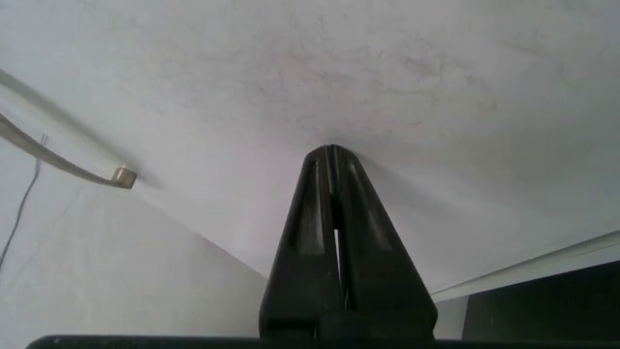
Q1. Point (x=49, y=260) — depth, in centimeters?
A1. approx. 95.3 cm

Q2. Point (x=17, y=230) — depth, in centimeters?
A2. approx. 101.1 cm

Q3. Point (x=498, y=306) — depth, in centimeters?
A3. approx. 60.6 cm

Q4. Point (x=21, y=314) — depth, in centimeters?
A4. approx. 90.2 cm

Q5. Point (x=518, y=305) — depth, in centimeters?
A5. approx. 54.0 cm

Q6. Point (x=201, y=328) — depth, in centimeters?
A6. approx. 81.4 cm

